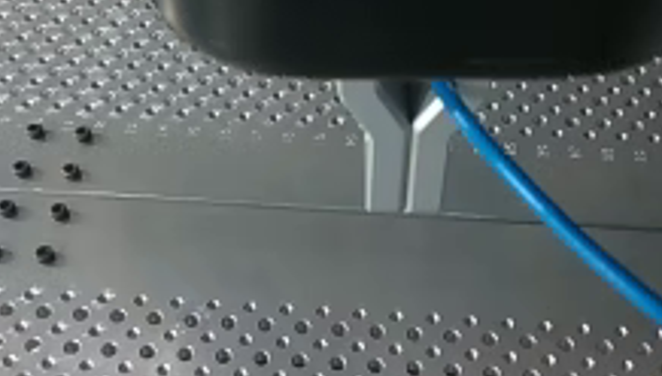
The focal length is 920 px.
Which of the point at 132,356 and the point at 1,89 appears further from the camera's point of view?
the point at 1,89

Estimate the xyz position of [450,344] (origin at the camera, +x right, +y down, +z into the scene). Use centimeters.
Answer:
(6.4, 8.3, 49.3)

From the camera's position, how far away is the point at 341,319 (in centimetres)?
50.0

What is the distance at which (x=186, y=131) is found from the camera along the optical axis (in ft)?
1.904

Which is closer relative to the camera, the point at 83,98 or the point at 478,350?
the point at 478,350

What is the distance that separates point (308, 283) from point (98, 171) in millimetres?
150

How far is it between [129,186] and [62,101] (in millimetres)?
86

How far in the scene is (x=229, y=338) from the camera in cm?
49.2

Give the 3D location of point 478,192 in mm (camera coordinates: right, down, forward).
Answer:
(89, 3, 554)

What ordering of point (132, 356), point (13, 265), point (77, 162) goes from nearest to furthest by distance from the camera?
1. point (132, 356)
2. point (13, 265)
3. point (77, 162)

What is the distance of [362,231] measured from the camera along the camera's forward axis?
0.535 m

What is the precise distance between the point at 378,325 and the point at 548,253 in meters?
0.109

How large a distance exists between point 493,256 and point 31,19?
0.358 metres

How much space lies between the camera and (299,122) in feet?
1.924

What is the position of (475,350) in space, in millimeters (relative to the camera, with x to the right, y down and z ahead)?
(76, 86, 490)

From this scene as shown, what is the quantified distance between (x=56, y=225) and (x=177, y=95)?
0.394 ft

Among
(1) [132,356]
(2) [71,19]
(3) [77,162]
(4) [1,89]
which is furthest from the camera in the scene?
(2) [71,19]

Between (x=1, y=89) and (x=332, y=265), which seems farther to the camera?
(x=1, y=89)

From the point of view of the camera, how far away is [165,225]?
0.536 m

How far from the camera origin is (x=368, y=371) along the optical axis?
1.582ft

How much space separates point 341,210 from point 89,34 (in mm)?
228

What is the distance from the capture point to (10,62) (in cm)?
61.6

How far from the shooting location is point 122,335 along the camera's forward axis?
493mm
